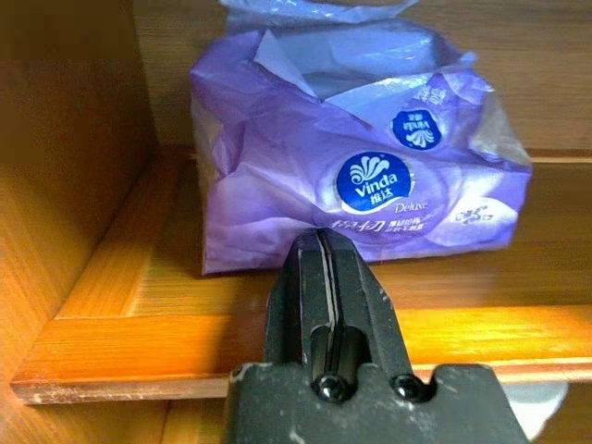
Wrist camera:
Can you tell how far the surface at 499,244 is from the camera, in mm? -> 144 millimetres
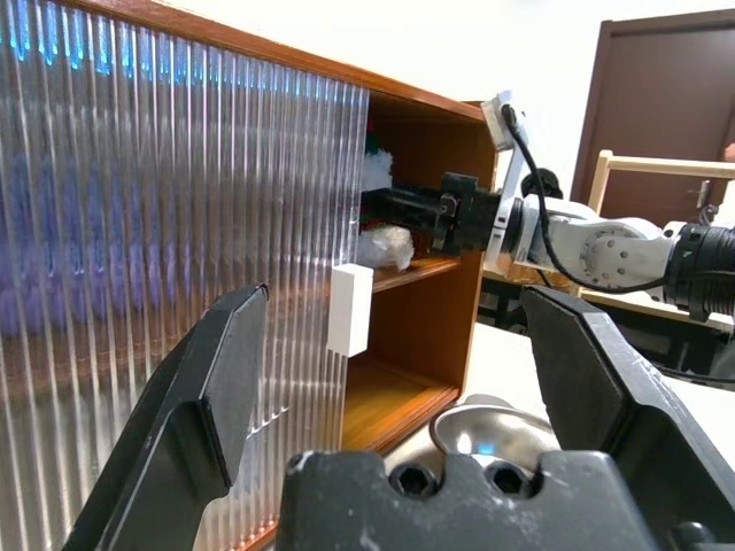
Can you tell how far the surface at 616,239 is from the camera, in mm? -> 322 millimetres
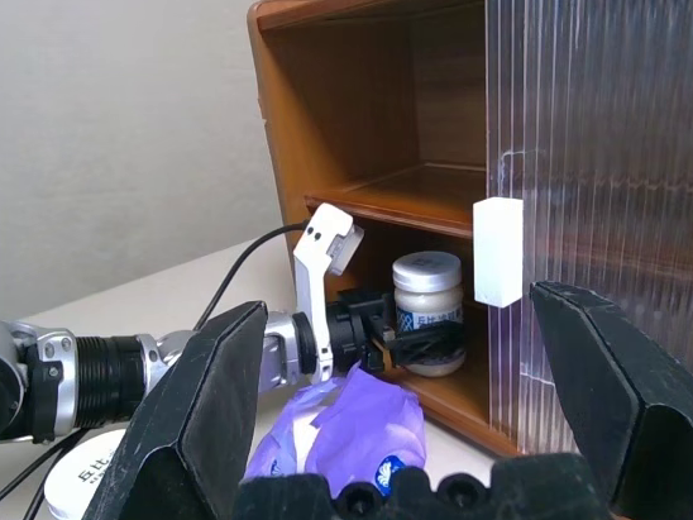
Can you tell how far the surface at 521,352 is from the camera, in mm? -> 283 millimetres
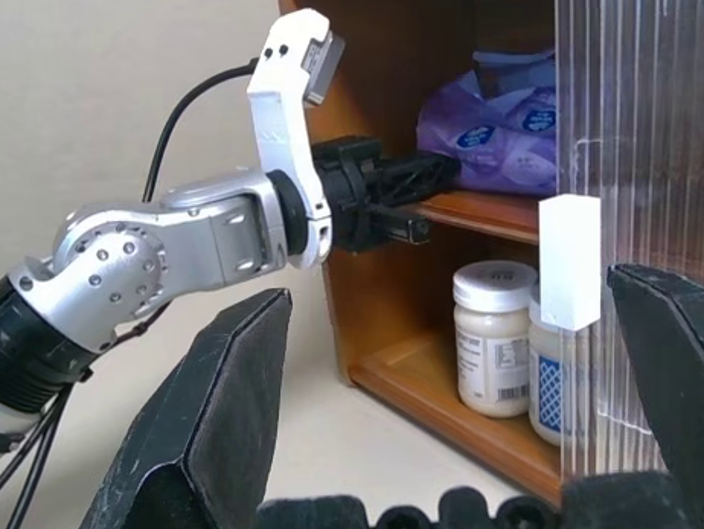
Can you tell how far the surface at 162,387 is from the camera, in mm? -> 81 millimetres
